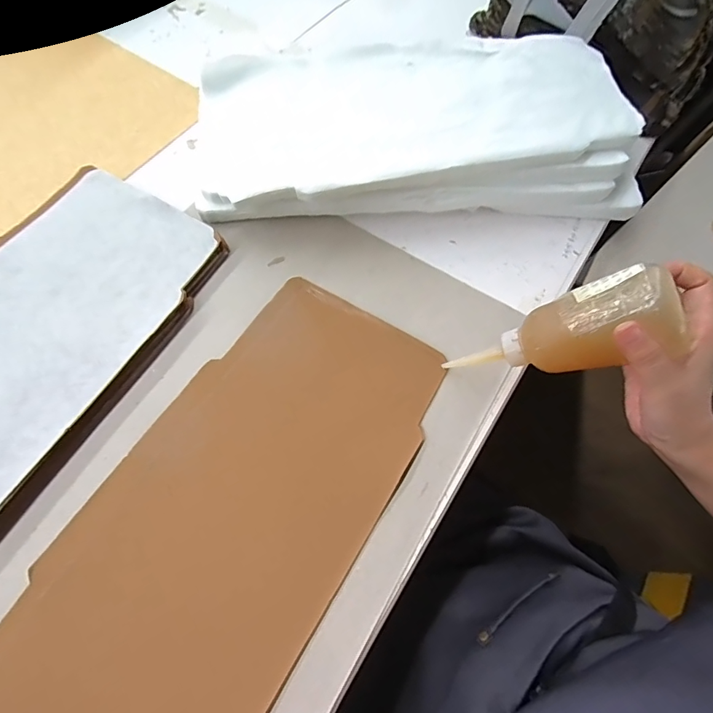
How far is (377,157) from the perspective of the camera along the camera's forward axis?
0.42 meters

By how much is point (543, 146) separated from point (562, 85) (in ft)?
0.28

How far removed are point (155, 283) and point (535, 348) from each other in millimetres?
333

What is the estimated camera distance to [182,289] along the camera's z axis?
0.40m

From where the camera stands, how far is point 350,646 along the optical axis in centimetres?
30.1

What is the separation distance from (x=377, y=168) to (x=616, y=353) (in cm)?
26.4

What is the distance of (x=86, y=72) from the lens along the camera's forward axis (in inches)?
20.90

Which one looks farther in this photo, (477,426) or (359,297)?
(359,297)

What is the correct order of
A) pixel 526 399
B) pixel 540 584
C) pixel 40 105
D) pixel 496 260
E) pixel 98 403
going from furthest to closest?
pixel 526 399 → pixel 40 105 → pixel 496 260 → pixel 540 584 → pixel 98 403

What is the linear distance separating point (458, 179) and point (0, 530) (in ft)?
1.56

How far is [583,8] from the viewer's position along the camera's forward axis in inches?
19.49

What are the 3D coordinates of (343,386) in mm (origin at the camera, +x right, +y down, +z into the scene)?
(-11, 26, 369)

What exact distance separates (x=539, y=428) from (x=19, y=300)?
2.376ft

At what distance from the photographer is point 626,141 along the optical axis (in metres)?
0.43

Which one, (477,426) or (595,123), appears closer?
(477,426)

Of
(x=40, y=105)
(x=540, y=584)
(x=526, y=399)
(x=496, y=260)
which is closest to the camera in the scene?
(x=540, y=584)

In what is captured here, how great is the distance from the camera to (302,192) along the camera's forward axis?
15.58 inches

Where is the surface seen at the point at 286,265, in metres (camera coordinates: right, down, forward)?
(-0.070, -0.091, 0.432)

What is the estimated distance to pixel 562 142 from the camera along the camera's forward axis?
16.64 inches

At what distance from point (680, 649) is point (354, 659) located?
19.3 cm

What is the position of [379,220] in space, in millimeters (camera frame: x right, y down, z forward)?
(24, -143, 455)

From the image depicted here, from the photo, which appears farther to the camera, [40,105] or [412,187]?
[40,105]

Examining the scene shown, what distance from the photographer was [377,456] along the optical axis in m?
0.35
